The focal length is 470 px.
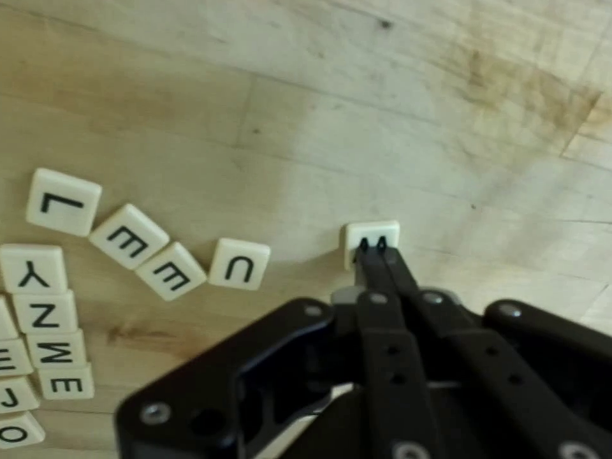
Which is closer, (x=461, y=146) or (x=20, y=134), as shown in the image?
(x=20, y=134)

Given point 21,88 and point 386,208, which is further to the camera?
point 386,208

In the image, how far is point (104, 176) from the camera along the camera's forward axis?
0.142 meters

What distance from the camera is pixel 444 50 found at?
0.138 m

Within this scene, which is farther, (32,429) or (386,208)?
(32,429)

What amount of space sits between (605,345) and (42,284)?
0.163m

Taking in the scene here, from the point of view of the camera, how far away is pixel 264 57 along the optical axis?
0.130m

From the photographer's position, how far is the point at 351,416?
8.7 cm

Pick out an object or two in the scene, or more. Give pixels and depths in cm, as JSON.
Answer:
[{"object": "single pale block", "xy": [372, 231], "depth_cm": 16.8}]

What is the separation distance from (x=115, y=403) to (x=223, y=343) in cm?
12.4

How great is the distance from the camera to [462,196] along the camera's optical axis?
168mm

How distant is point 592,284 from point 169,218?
0.177 metres

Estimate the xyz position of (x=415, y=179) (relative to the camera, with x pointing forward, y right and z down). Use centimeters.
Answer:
(16.1, 3.7, -1.7)

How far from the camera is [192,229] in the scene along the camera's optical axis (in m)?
0.157

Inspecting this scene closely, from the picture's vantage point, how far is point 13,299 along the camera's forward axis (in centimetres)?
16.0

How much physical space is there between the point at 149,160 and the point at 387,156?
75 mm

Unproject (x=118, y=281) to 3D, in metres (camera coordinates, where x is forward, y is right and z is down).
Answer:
(0.165, -0.067, 0.019)

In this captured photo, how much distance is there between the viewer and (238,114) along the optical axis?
5.43 inches
